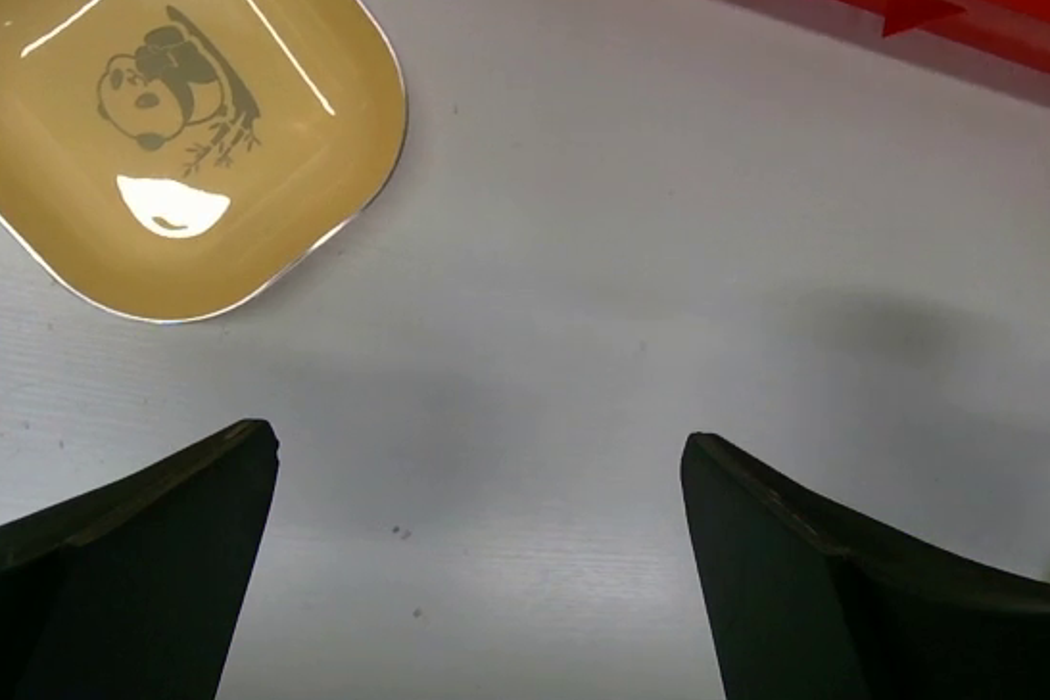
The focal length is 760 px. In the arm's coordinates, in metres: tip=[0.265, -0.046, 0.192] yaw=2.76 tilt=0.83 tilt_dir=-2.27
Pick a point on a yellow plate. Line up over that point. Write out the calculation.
Yellow plate: at (144, 71)
Going straight down, the gripper lands at: (357, 353)
Gap right in the picture ≈ -0.078 m
Gap up in the picture ≈ 0.108 m
Picture right, in the arm's axes = (cos(yaw), sin(yaw)) = (cos(2.76), sin(2.76)) = (-0.928, 0.372)
Picture up, in the arm's axes = (-sin(yaw), cos(yaw)) = (-0.372, -0.928)
Move = gap right × picture right + gap up × picture up = -0.078 × (-0.928, 0.372) + 0.108 × (-0.372, -0.928) = (0.032, -0.129) m
Goal = tip + move = (0.265, -0.046) + (0.032, -0.129) = (0.297, -0.175) m
Length of the move = √(0.032² + (-0.129)²) = 0.133 m
Already lined up (within 0.02 m)? 0.133 ≥ 0.02, so no
